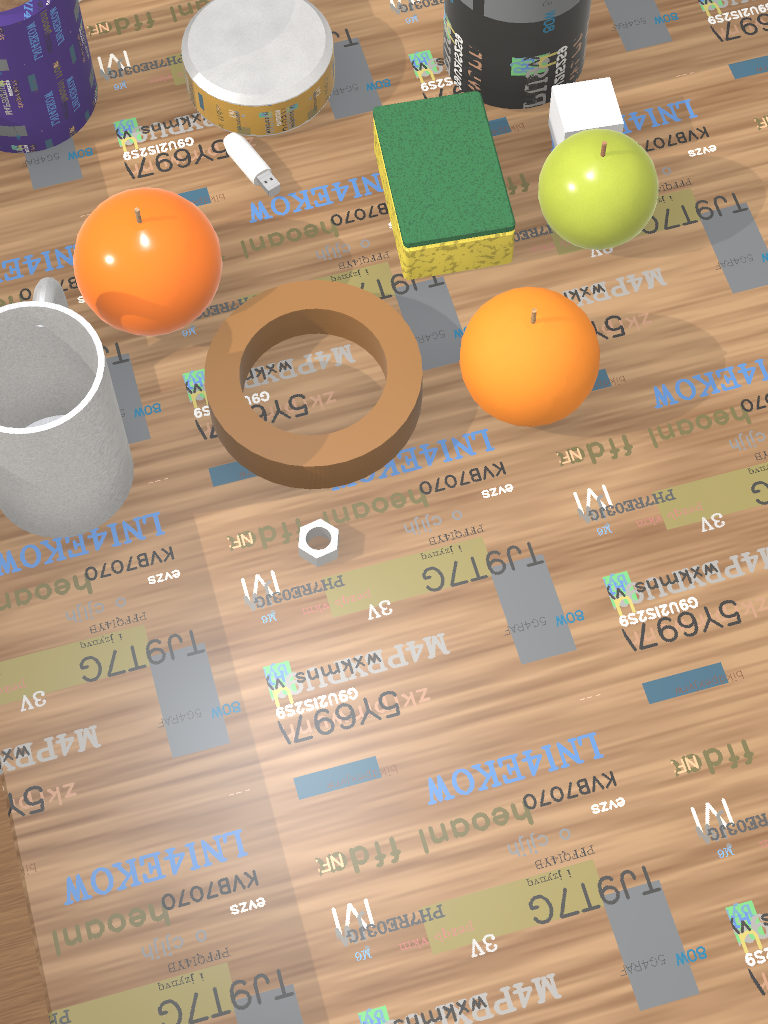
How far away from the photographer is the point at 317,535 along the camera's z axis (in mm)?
973

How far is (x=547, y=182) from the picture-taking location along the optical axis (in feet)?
3.345

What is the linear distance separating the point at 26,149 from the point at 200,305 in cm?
16.2

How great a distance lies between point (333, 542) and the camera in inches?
37.81

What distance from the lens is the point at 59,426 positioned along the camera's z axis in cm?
88.5

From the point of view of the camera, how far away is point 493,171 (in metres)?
1.032

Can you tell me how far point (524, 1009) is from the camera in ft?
2.831

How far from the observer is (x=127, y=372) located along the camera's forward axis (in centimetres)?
102.0

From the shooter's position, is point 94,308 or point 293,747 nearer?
point 293,747

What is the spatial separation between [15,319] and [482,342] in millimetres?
227

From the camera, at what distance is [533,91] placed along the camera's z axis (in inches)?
42.42

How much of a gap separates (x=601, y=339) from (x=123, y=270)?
25.3cm

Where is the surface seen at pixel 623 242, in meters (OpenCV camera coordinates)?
(0.127, -0.143, 1.030)

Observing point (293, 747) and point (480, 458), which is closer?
point (293, 747)

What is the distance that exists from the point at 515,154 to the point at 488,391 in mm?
186

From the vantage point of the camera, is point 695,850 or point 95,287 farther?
point 95,287

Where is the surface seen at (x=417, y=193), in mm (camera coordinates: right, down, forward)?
(18, -169, 1026)
